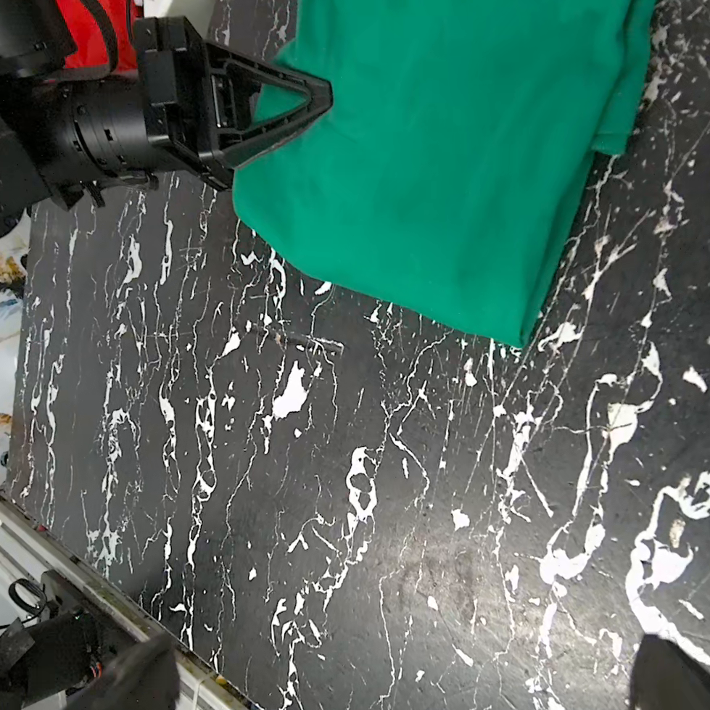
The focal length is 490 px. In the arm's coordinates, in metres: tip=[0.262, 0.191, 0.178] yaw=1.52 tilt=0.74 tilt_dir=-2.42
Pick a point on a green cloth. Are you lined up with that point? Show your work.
Green cloth: pixel (481, 50)
Going straight down, the gripper lands at: (594, 513)
Gap right in the picture ~ -0.050 m
Gap up in the picture ~ 0.224 m
Picture right, in the arm's axes = (cos(yaw), sin(yaw)) = (cos(1.52), sin(1.52)) = (0.051, 0.999)
Picture up, in the arm's axes = (-sin(yaw), cos(yaw)) = (-0.999, 0.051)
Move = gap right * picture right + gap up * picture up = -0.050 * (0.051, 0.999) + 0.224 * (-0.999, 0.051) = (-0.226, -0.039) m
New position = tip + move = (0.262, 0.191) + (-0.226, -0.039) = (0.036, 0.152) m
Length of the move = sqrt((-0.226)**2 + (-0.039)**2) = 0.229 m
Lined up (within 0.02 m)? 0.229 >= 0.02, so no
